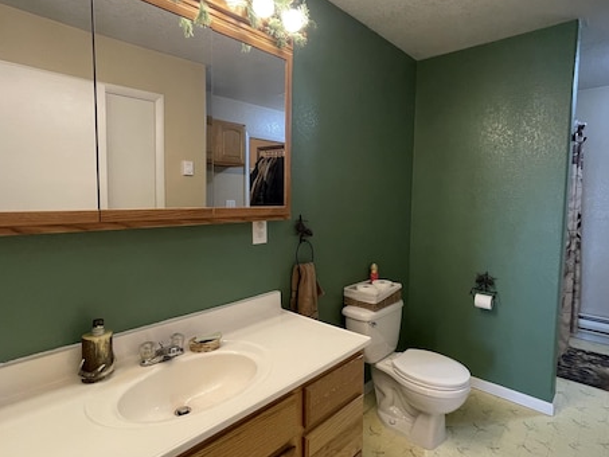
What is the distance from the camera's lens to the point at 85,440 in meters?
0.83

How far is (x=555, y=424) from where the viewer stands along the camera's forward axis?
81.4 inches

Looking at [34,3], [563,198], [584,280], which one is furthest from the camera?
[584,280]

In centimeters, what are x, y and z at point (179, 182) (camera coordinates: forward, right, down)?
(127, -45, -17)

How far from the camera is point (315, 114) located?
184 centimetres

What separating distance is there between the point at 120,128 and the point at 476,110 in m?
2.21

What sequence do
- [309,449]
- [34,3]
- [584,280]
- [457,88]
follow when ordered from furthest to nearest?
[584,280] > [457,88] > [309,449] > [34,3]

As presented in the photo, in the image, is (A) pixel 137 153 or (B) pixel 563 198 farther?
(B) pixel 563 198

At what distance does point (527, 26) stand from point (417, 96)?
797mm

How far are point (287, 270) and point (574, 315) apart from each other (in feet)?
10.1

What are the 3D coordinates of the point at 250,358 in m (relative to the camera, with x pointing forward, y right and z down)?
(1.25, -0.19, 0.46)

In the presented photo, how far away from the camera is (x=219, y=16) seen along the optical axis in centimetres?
132

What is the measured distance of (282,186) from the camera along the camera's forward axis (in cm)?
162

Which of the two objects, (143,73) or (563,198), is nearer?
(143,73)

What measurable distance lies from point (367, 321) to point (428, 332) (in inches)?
38.1

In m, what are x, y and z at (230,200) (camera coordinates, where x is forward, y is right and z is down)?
(1.43, -0.30, -0.12)

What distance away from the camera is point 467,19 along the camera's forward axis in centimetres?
197

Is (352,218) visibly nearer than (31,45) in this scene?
No

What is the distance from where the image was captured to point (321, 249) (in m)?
1.96

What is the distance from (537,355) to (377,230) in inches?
51.0

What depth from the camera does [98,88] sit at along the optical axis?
3.53 feet

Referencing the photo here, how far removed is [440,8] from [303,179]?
48.8 inches

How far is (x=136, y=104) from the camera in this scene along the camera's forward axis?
116cm
